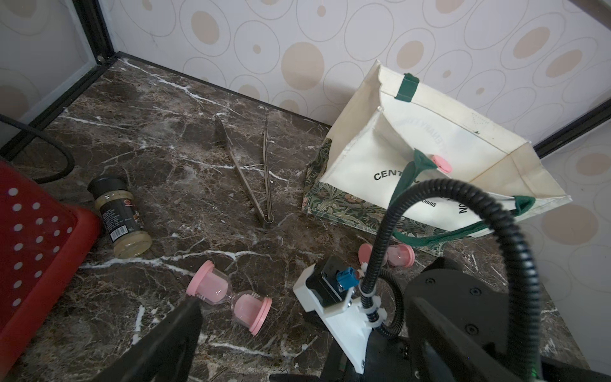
Q: Does the spice jar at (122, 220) lie within pixel columns width / 2 to width?
(A) no
(B) yes
A: A
Q: To keep the spice jar in the shot while discarding one half, left or right, which half goes?
(A) left
(B) right
A: B
